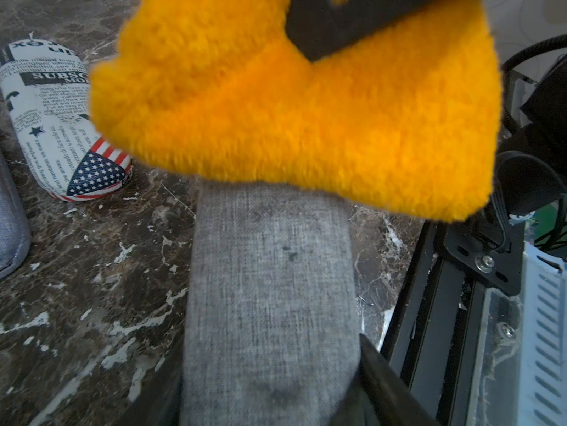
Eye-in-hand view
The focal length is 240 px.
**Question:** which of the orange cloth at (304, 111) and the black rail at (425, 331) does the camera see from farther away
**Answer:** the black rail

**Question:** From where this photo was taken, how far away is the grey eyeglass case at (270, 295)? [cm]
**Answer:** 7.6 centimetres

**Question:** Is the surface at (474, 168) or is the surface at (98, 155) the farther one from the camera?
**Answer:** the surface at (98, 155)

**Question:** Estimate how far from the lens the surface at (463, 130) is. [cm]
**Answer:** 7.6 centimetres

